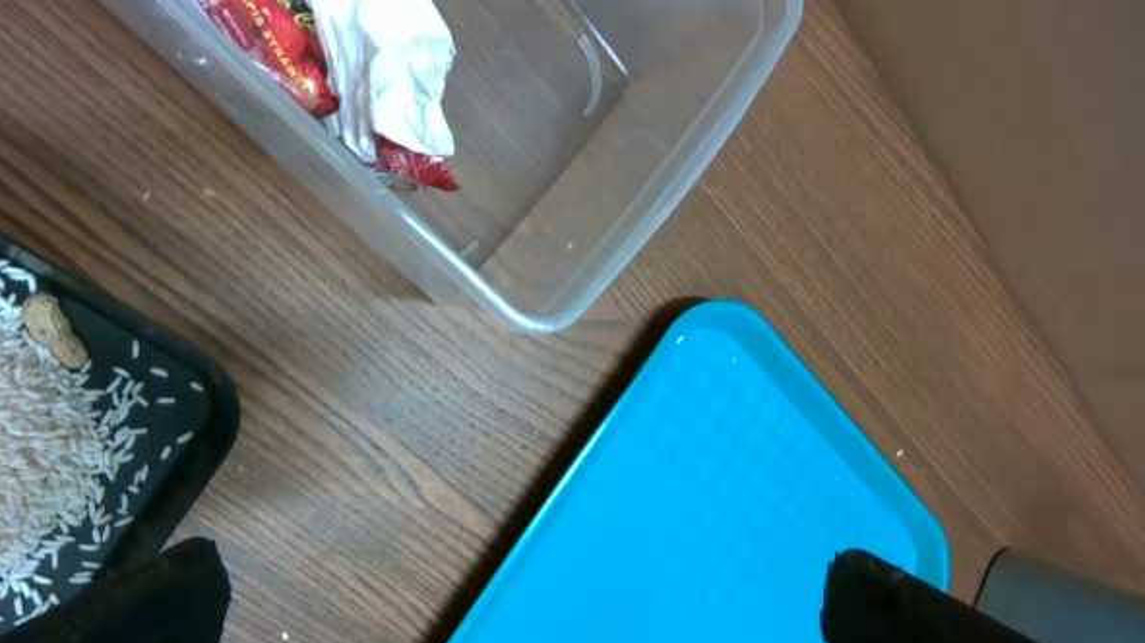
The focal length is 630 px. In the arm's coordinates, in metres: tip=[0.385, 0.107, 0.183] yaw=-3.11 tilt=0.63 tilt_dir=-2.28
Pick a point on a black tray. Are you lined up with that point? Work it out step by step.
Black tray: at (204, 415)
Spot straight below the gripper: (325, 423)
Offset right in the image ≈ -0.046 m
Offset up in the image ≈ 0.006 m
Image right, in the arm's axes = (cos(yaw), sin(yaw)) = (cos(-3.11), sin(-3.11)) = (-1.000, -0.032)
Image up, in the arm's axes = (-sin(yaw), cos(yaw)) = (0.032, -1.000)
Move = offset right × image right + offset up × image up = -0.046 × (-1.000, -0.032) + 0.006 × (0.032, -1.000) = (0.046, -0.005) m
Goal = tip + move = (0.385, 0.107) + (0.046, -0.005) = (0.431, 0.102) m
Length of the move = √(0.046² + (-0.005)²) = 0.046 m
Lined up (within 0.02 m)? 0.046 ≥ 0.02, so no
